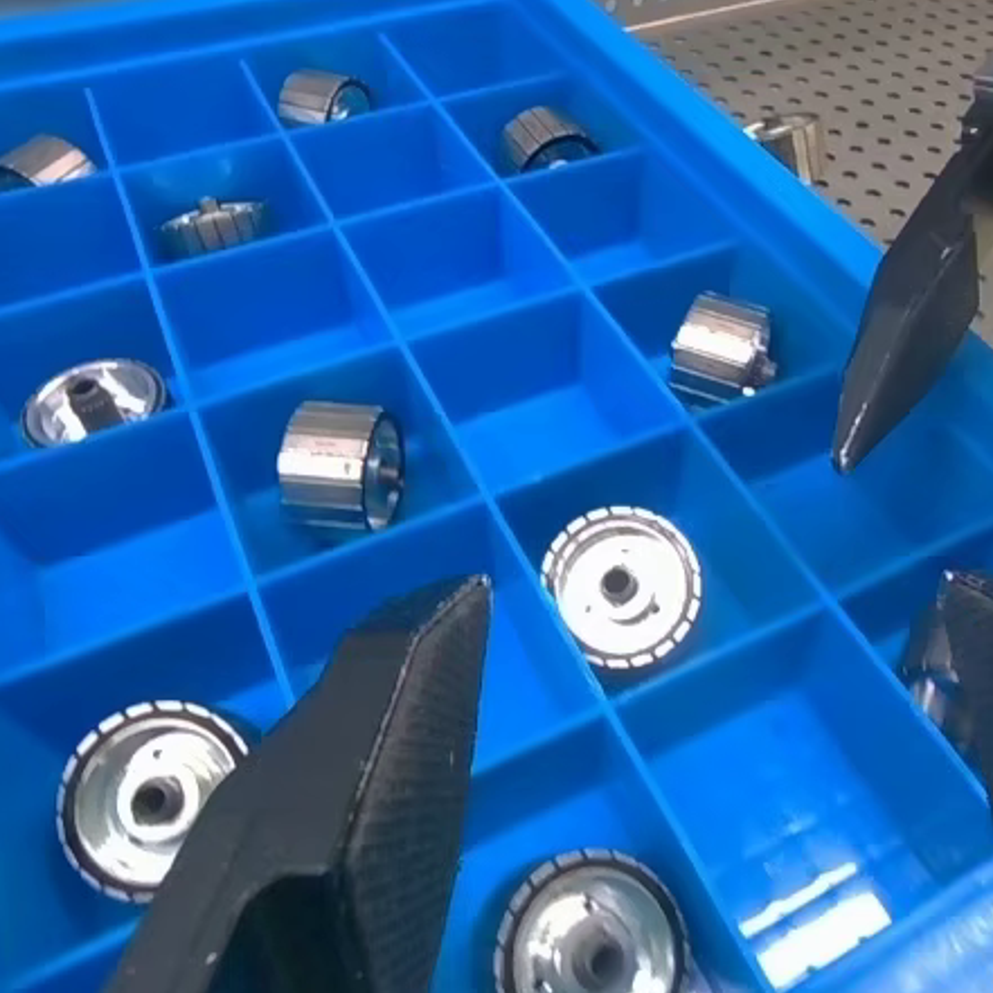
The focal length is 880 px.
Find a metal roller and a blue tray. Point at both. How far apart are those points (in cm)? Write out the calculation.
Metal roller: at (343, 458), depth ~ 20.4 cm
Blue tray: at (93, 577), depth ~ 21.3 cm
Difference across the image ~ 7.1 cm
Depth difference = 21.3 - 20.4 = 0.9 cm
Straight-line distance = sqrt(difference across the image**2 + depth difference**2) = sqrt(7.1**2 + 0.9**2) = 7.2 cm
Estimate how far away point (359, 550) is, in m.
0.188
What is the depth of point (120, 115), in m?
0.294
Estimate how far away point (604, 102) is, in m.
0.293
